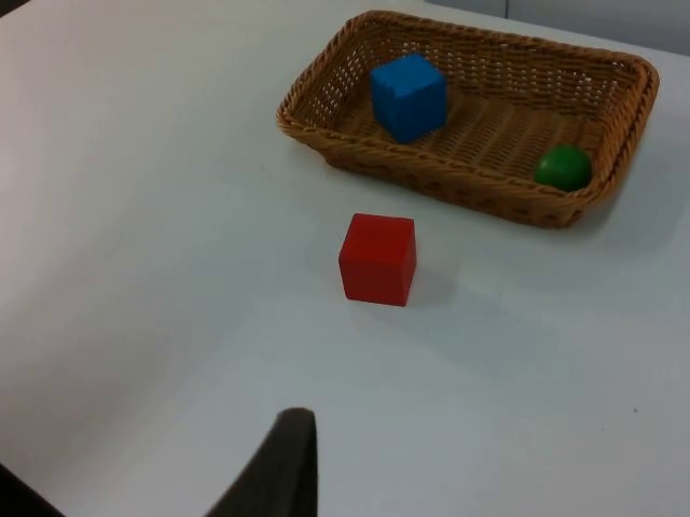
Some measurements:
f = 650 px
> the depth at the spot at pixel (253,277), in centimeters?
53.8 centimeters.
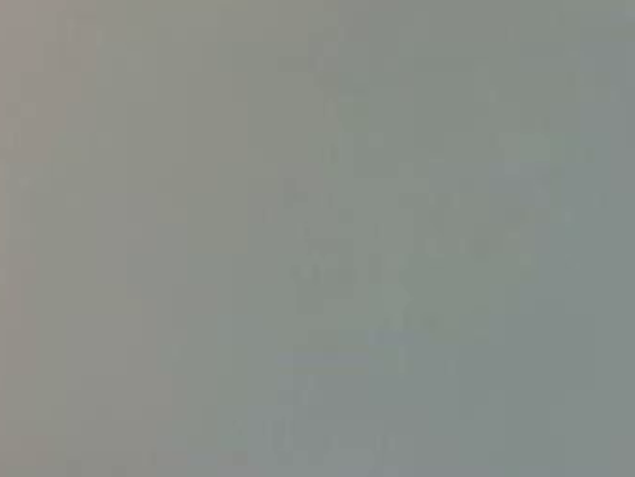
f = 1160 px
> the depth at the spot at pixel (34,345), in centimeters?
53.0 centimeters.
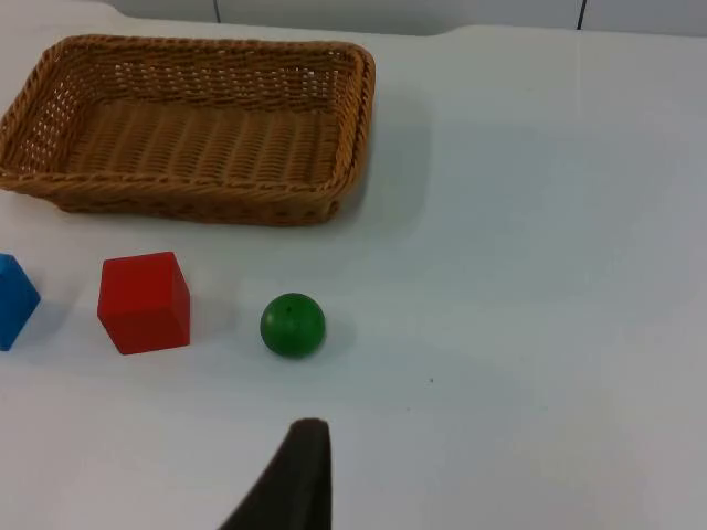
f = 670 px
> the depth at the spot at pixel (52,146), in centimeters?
58.1 centimeters.
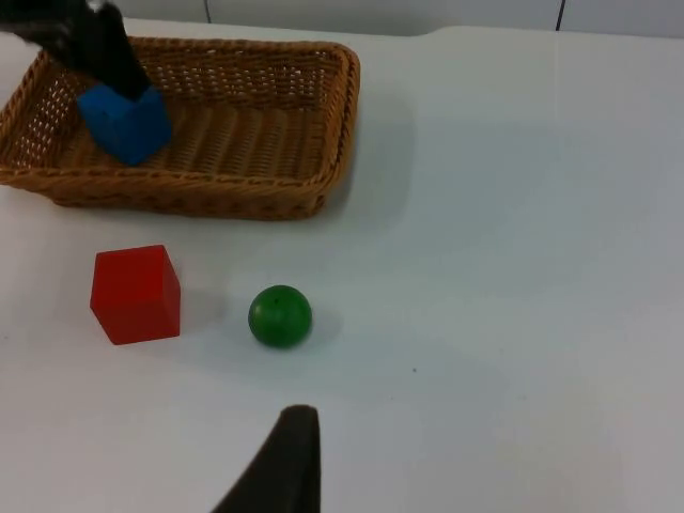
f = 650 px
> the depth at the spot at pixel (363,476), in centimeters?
39.7 centimeters.
